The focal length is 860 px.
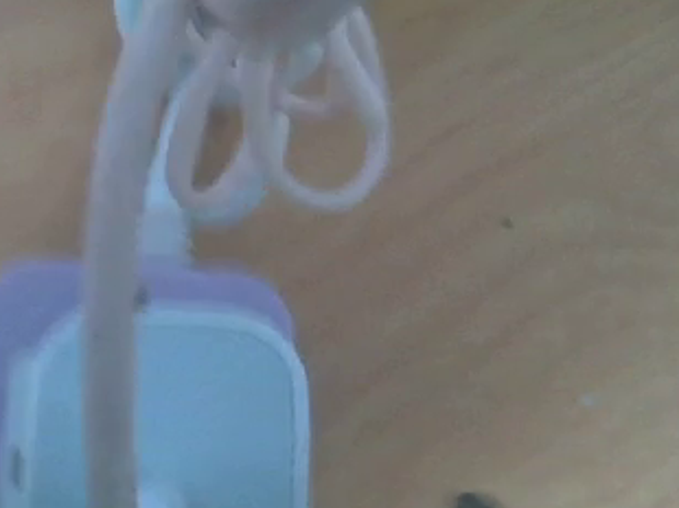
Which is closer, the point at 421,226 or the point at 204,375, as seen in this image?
the point at 204,375

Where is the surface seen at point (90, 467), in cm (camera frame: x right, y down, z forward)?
(-2.2, 1.9, 7.5)

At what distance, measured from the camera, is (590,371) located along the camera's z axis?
16.2cm

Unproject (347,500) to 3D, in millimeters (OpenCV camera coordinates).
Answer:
(1, 43, 152)

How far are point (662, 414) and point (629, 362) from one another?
0.010 metres

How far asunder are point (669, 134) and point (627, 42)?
0.020 m

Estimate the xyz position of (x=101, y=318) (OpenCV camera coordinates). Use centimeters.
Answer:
(-2.0, 0.6, 7.1)

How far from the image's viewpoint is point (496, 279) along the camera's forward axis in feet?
0.535

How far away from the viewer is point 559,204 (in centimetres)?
16.7

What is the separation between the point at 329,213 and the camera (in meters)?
0.162

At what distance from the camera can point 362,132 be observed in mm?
165

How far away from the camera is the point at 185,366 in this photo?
0.081 metres

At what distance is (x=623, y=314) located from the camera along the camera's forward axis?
16.4 cm

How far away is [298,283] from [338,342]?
0.013 meters

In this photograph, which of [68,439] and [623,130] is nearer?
[68,439]

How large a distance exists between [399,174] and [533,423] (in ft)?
0.166

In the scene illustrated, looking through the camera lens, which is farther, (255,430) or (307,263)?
(307,263)

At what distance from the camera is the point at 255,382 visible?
0.082 m

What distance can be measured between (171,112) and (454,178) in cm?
5.4

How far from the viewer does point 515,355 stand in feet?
0.527
